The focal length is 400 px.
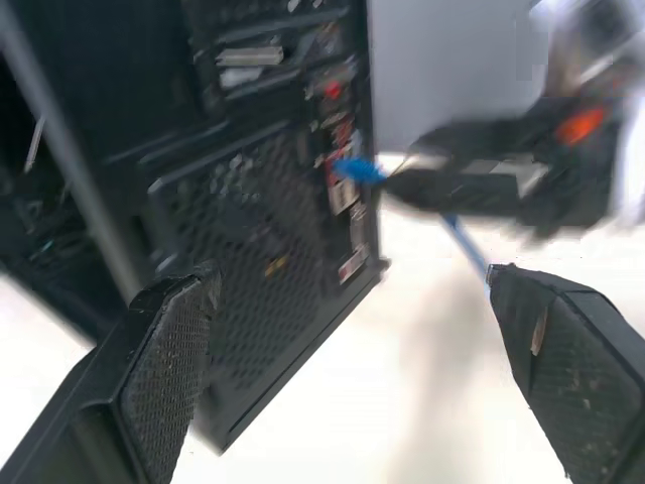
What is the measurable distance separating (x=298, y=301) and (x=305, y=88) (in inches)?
5.14

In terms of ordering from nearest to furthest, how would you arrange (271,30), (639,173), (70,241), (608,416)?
(608,416) → (639,173) → (271,30) → (70,241)

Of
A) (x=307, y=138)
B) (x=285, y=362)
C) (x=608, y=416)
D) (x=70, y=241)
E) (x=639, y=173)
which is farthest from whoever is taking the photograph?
(x=70, y=241)

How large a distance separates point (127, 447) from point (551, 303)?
7.7cm

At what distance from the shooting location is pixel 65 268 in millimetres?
408

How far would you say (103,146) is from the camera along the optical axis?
143 millimetres

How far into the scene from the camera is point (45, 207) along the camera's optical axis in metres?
0.429

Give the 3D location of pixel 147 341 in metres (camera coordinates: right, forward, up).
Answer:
(-0.029, 0.065, -0.016)

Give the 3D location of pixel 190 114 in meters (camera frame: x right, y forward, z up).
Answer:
(-0.055, 0.166, 0.055)

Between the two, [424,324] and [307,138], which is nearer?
[307,138]

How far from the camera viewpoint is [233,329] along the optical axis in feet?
0.705

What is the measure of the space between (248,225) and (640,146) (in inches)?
6.82

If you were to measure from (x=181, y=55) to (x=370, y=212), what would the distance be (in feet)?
0.609

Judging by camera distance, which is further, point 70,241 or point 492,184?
point 70,241

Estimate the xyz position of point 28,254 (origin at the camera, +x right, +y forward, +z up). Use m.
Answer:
(-0.313, 0.420, -0.011)

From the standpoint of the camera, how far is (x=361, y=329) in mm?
306

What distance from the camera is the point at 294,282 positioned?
25.1 cm

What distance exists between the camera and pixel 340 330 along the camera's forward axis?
307 millimetres

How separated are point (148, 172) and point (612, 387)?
0.158m

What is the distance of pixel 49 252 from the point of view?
1.391 feet

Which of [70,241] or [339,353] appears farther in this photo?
[70,241]

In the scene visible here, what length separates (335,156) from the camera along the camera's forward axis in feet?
0.834
